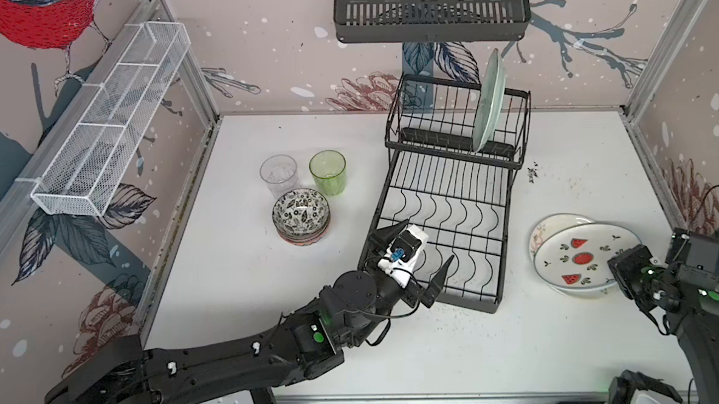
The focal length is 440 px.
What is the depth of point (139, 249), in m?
0.956
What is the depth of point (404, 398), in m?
0.796
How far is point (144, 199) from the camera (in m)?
0.979
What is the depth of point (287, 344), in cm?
57.8
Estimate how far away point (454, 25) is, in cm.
107.1
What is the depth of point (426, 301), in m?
0.693
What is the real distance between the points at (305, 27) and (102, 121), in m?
0.491
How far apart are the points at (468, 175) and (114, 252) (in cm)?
77.0
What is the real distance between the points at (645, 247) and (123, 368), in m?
0.760
